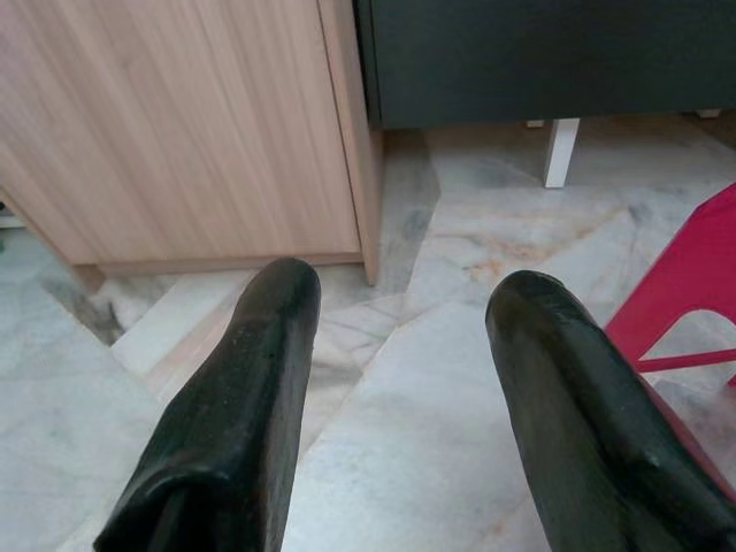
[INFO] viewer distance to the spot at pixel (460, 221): 94.3 cm
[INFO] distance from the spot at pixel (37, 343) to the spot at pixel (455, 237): 80.4 cm
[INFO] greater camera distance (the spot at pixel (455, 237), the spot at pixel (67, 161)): The spot at pixel (455, 237)
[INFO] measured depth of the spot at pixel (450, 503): 59.7 cm
